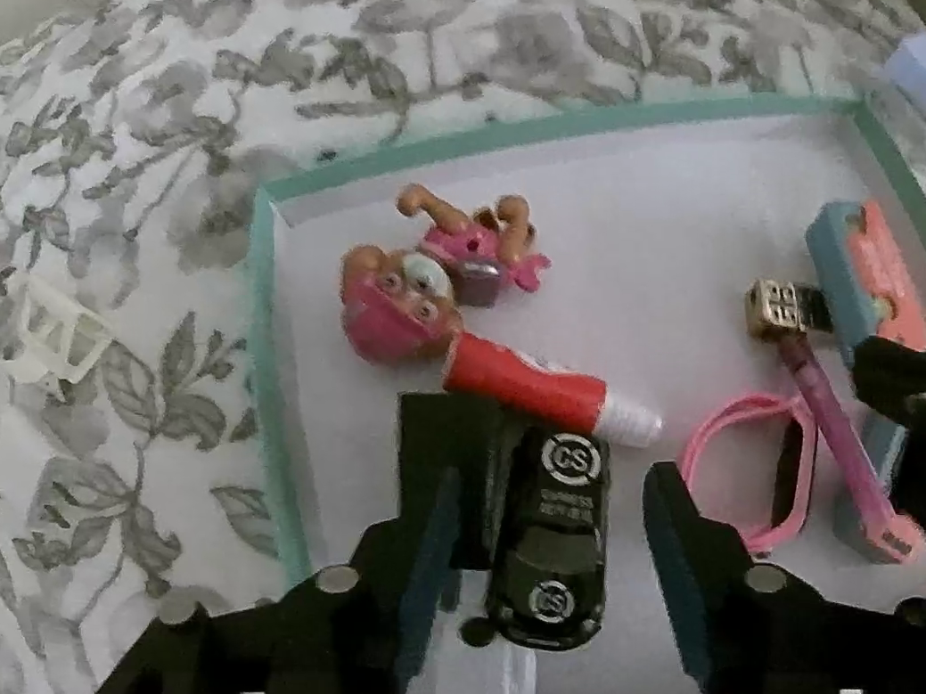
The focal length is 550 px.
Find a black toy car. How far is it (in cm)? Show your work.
Location: (550, 559)
Opposite edges: (500, 531), (605, 547)
Size in the image = √((605 − 500)² + (547 − 531)²) = 106 px
Real size ≈ 2.9 cm
Depth = focal length × real size / size in the image = 550 × 2.9 / 106 = 15.0 cm
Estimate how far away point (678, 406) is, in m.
0.198
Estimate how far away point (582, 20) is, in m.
0.261
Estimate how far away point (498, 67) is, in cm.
25.0
